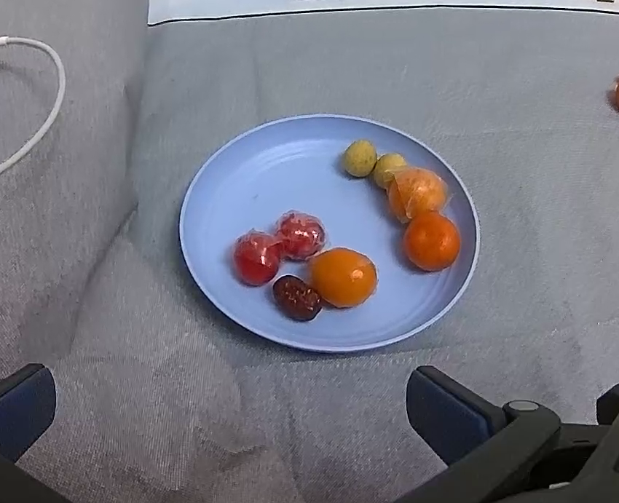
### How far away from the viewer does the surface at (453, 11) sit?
56.1 cm

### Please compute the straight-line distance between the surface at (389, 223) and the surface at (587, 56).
35.2 cm

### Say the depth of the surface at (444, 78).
49.0 cm

